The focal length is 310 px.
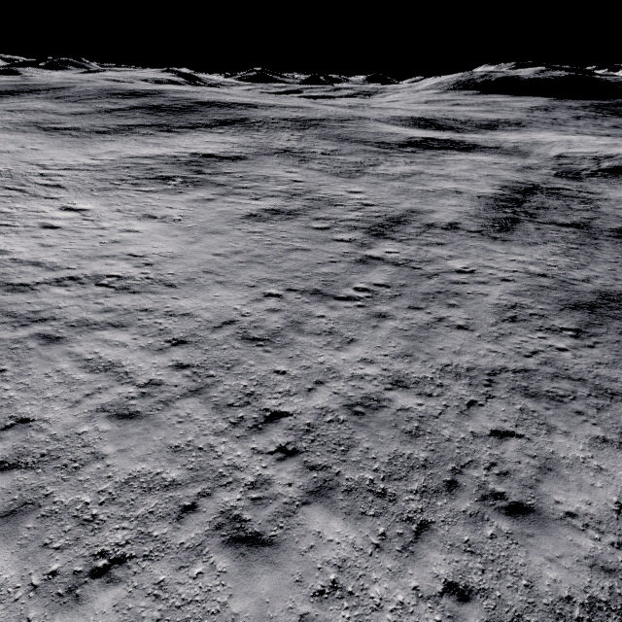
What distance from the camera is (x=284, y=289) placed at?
531 inches

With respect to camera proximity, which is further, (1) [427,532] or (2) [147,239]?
(2) [147,239]

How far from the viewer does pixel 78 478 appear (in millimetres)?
6371

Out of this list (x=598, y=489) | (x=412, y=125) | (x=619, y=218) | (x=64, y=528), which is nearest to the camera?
(x=64, y=528)

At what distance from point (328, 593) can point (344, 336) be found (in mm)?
7112

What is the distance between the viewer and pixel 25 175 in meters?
23.6

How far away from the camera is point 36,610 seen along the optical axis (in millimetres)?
4793

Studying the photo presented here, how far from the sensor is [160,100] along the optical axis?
60438mm

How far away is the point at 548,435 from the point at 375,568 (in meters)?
6.18

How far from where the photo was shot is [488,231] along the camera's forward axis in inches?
802

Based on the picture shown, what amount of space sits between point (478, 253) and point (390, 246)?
5078mm

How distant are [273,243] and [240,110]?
5309cm

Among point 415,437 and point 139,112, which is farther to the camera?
point 139,112

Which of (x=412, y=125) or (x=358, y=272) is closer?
(x=358, y=272)

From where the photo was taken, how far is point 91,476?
6438 millimetres

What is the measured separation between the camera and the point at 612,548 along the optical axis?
6.53 meters

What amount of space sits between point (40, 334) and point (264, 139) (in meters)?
39.9

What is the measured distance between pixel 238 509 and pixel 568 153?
2199 inches

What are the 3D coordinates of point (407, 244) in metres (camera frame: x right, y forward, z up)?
(5.66, 18.22, 3.90)

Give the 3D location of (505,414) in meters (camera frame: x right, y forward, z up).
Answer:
(5.68, 9.06, -3.02)

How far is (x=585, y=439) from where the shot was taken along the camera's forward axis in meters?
8.62

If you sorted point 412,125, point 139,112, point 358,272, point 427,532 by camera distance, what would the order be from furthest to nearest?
point 412,125, point 139,112, point 358,272, point 427,532

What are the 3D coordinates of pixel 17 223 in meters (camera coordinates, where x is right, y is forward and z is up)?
(-15.28, 16.22, 4.59)
